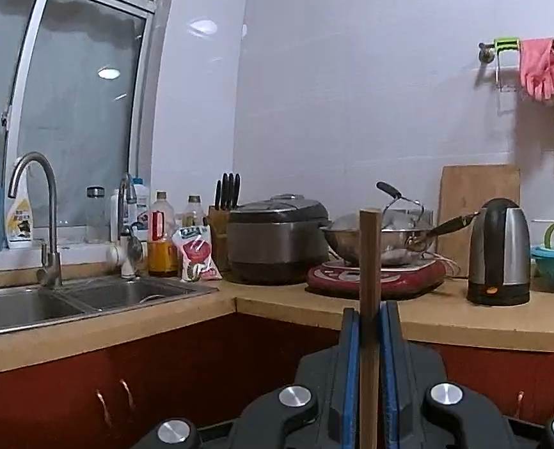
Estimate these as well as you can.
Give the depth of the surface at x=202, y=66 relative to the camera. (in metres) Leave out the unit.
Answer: 1.602
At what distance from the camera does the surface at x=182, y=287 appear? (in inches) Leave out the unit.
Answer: 42.9
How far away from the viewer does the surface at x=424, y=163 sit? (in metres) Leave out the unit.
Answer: 1.226
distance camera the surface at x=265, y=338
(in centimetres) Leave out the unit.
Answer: 93.9
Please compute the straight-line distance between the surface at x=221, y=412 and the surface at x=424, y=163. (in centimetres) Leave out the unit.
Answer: 98.7
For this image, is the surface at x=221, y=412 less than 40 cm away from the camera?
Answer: no
